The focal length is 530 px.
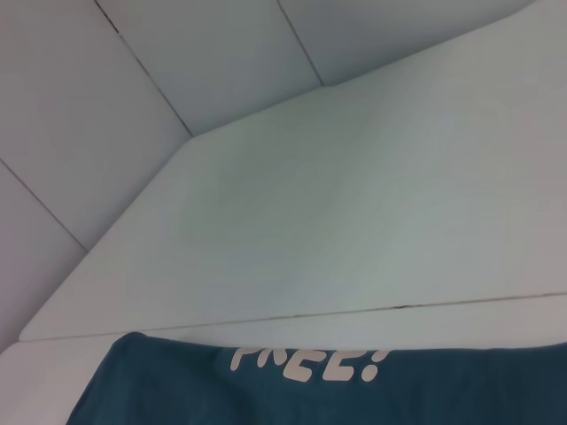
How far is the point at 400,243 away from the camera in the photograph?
0.535 metres

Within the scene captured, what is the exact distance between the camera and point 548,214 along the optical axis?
458mm

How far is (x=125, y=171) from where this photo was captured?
1.147 metres

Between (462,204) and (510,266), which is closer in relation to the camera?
(510,266)

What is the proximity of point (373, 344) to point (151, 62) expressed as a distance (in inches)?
36.73

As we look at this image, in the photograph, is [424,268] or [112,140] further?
[112,140]

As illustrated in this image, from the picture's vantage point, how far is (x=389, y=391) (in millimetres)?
399

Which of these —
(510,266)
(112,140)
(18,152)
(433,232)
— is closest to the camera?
(510,266)

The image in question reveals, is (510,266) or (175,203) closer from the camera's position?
(510,266)

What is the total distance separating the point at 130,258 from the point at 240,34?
47.5 cm

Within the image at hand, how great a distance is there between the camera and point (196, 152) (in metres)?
1.166

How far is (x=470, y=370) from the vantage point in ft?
1.234

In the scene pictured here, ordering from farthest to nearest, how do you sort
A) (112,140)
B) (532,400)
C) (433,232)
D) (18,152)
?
(112,140) → (18,152) → (433,232) → (532,400)

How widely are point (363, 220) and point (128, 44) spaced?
2.649 ft

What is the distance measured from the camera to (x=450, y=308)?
1.419 feet

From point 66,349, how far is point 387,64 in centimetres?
69.5

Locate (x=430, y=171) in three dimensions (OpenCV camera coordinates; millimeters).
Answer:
(160, -49, 609)

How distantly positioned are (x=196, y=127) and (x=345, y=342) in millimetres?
896

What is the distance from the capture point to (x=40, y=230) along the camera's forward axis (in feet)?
3.262

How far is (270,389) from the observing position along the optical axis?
470 millimetres

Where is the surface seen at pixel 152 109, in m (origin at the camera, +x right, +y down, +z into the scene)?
(-0.307, -0.239, 1.218)

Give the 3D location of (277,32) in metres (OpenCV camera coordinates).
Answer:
(-0.021, -0.340, 1.003)

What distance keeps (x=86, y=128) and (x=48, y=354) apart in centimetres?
48.9
